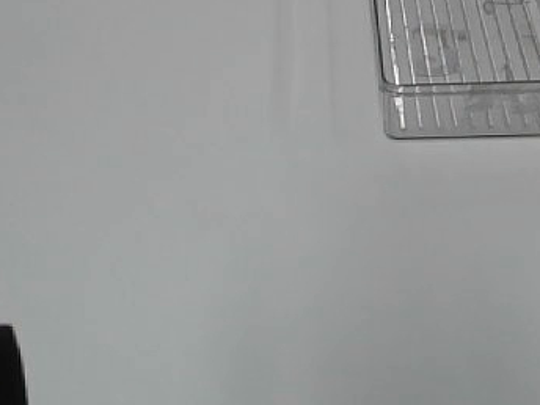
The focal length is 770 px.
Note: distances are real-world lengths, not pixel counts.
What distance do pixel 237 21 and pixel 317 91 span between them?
9.0 centimetres

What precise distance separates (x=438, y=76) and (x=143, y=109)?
19.3cm

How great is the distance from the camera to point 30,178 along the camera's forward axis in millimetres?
463

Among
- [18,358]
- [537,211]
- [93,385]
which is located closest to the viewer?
[18,358]

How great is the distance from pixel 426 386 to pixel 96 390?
6.16 inches

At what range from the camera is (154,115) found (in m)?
0.49

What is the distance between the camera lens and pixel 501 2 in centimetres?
54.5

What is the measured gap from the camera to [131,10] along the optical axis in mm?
555

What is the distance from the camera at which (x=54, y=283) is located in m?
0.42

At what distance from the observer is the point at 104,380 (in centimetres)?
38.2

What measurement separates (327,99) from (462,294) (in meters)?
0.16

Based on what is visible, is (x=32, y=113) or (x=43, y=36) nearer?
(x=32, y=113)

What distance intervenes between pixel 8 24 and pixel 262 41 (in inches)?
6.98

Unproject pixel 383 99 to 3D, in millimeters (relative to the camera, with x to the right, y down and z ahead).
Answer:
(67, -61, 452)

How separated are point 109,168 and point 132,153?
0.057ft

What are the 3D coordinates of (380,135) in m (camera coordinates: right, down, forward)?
(0.068, -0.041, 0.473)

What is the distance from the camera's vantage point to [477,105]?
45.2 centimetres

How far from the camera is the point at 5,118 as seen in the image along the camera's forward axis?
49.3cm

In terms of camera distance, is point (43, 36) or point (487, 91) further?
point (43, 36)

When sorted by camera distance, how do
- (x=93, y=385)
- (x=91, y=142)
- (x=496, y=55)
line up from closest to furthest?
(x=93, y=385) → (x=91, y=142) → (x=496, y=55)

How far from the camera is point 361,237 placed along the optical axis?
0.43m

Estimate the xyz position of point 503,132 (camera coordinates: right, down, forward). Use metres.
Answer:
(0.143, -0.043, 0.467)

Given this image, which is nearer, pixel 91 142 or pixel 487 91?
pixel 487 91
